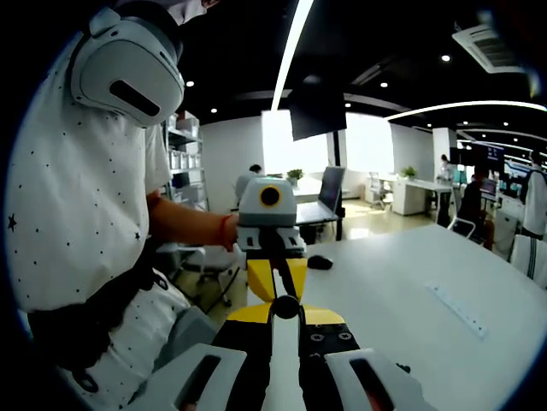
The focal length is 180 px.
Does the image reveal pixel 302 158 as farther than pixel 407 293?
Yes

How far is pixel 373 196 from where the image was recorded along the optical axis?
4.30 metres

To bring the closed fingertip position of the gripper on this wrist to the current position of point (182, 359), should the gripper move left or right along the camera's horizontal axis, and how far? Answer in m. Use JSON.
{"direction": "left", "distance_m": 0.040}

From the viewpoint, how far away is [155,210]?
326 millimetres

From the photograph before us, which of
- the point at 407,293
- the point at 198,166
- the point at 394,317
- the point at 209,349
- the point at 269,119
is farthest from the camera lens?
the point at 269,119

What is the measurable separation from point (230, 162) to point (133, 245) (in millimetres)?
4326

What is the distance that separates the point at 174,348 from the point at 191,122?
2.93 metres

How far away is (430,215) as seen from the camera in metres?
3.32

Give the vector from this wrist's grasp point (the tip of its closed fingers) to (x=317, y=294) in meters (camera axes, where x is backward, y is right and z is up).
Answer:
(-0.384, 0.101, -0.162)

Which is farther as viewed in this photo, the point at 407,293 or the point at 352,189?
the point at 352,189

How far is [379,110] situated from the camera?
4071mm

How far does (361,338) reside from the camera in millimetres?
328

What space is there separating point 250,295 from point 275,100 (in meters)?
3.74

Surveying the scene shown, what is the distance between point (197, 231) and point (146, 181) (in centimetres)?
15.4

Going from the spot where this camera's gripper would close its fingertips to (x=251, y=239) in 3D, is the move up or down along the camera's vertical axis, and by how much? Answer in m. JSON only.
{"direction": "up", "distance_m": 0.039}

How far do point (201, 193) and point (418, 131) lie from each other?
21.578 ft

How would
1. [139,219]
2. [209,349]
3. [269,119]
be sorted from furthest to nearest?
[269,119], [139,219], [209,349]

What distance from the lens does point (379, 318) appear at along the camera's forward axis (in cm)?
37.2

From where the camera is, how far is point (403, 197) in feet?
10.87

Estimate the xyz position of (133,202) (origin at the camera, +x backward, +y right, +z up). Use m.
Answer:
(-0.186, -0.203, 0.024)

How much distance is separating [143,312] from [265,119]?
4.55 m

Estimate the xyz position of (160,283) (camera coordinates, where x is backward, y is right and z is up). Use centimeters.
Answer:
(-23.4, -19.9, -10.4)

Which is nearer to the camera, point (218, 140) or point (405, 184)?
point (405, 184)

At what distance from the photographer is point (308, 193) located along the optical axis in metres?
2.36

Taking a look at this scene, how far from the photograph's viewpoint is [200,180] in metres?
3.18

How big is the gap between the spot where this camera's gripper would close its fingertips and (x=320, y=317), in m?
0.04

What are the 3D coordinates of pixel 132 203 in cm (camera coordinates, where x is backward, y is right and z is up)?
(-18.2, -20.3, 2.2)
